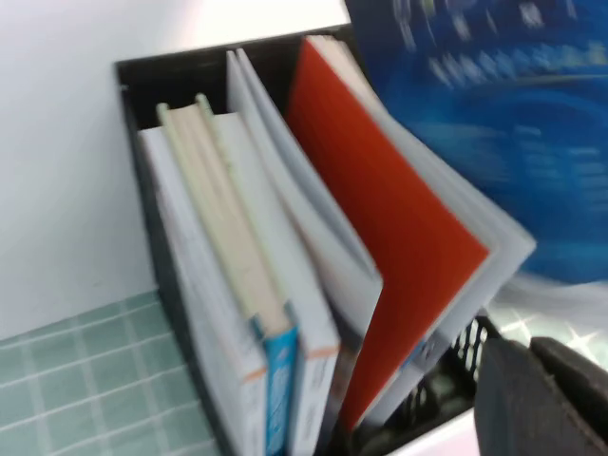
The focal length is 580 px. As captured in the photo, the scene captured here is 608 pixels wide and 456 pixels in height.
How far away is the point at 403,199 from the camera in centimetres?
33.5

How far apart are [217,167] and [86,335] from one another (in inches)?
12.69

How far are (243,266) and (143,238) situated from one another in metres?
0.264

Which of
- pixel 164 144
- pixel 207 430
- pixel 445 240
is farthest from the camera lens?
pixel 207 430

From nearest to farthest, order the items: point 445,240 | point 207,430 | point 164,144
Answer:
point 445,240 → point 164,144 → point 207,430

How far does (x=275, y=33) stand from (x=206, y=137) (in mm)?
108

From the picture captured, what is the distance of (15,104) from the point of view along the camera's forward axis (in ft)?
1.272

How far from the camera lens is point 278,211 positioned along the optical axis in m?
0.346

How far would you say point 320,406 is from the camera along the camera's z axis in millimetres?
364

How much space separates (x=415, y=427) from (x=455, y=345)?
4.37 inches

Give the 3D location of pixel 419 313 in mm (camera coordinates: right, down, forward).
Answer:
(69, 47, 348)

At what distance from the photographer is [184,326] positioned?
47.7 cm

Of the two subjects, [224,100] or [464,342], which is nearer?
[224,100]

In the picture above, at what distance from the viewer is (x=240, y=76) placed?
1.291 feet

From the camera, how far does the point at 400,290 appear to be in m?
0.362

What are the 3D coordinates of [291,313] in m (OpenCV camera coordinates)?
(-0.007, 0.042, 0.302)

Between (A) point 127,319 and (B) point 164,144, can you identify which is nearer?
(B) point 164,144

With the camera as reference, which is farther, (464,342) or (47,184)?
(464,342)

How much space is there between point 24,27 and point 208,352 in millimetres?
233

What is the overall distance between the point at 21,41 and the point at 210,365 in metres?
0.239

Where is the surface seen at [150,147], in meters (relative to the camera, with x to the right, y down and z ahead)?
(-0.099, -0.056, 0.372)

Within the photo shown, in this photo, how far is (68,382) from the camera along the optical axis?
565 mm

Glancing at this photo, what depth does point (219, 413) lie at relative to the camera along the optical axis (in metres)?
0.443
